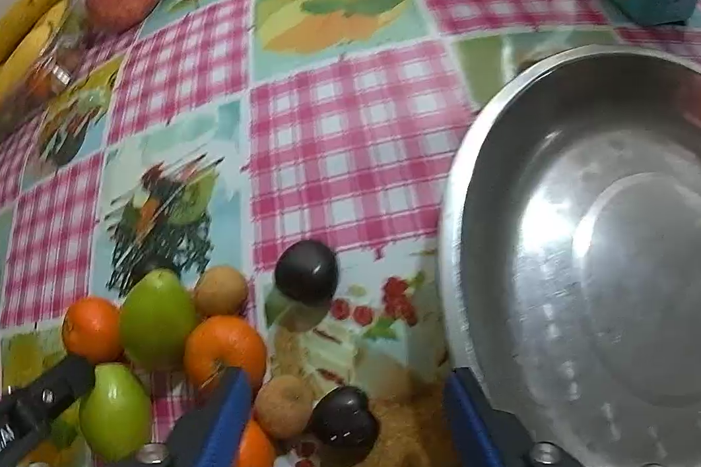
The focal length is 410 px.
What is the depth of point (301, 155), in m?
0.210
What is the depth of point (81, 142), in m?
0.272
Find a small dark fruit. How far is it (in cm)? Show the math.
Pixel: (307, 268)
Edges: (279, 258), (337, 284)
Size in pixels = sqrt((337 - 279)^2 + (284 - 258)^2) = 64 px
Physical size: about 2.7 cm
Distance = focal length * physical size / size in pixels = 410 * 2.7 / 64 = 17.3 cm
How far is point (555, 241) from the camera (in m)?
0.165
